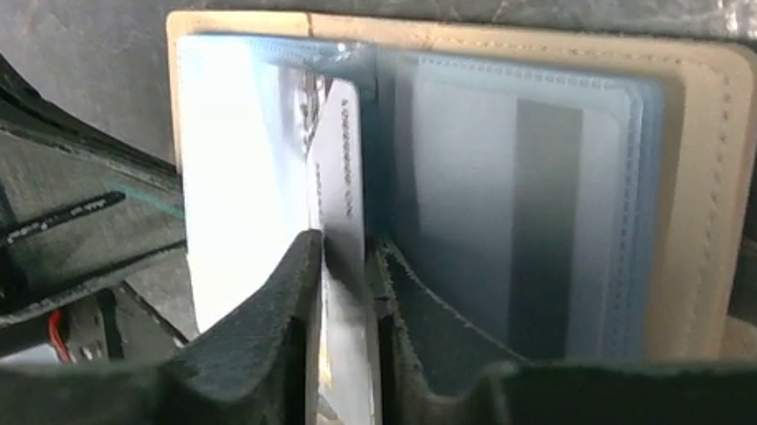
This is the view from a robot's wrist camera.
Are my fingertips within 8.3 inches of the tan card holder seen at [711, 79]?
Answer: Yep
